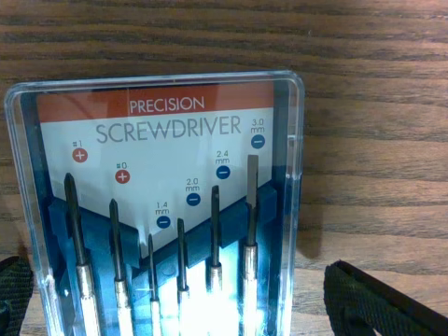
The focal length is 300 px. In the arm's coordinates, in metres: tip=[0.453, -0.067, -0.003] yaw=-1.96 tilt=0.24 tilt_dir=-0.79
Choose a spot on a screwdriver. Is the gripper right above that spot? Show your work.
Screwdriver: at (84, 265)
Where the gripper would land: (176, 275)
Error right in the picture ≈ -0.027 m
Error up in the picture ≈ 0.007 m
Picture right, in the arm's axes = (cos(yaw), sin(yaw)) = (cos(-1.96), sin(-1.96)) = (-0.379, -0.925)
Picture up, in the arm's axes = (-sin(yaw), cos(yaw)) = (0.925, -0.379)
Move = error right × picture right + error up × picture up = -0.027 × (-0.379, -0.925) + 0.007 × (0.925, -0.379) = (0.017, 0.022) m
New position = tip + move = (0.453, -0.067) + (0.017, 0.022) = (0.470, -0.045) m
Length of the move = √(0.017² + 0.022²) = 0.028 m
Lined up (within 0.02 m)? 0.028 ≥ 0.02, so no
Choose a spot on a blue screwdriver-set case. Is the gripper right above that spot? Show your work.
Blue screwdriver-set case: at (159, 155)
Where the gripper would land: (176, 275)
Error right in the picture ≈ -0.005 m
Error up in the picture ≈ 0.039 m
Picture right, in the arm's axes = (cos(yaw), sin(yaw)) = (cos(-1.96), sin(-1.96)) = (-0.379, -0.925)
Picture up, in the arm's axes = (-sin(yaw), cos(yaw)) = (0.925, -0.379)
Move = error right × picture right + error up × picture up = -0.005 × (-0.379, -0.925) + 0.039 × (0.925, -0.379) = (0.038, -0.010) m
New position = tip + move = (0.453, -0.067) + (0.038, -0.010) = (0.491, -0.077) m
Length of the move = √(0.038² + (-0.010)²) = 0.039 m
Lined up (within 0.02 m)? 0.039 ≥ 0.02, so no
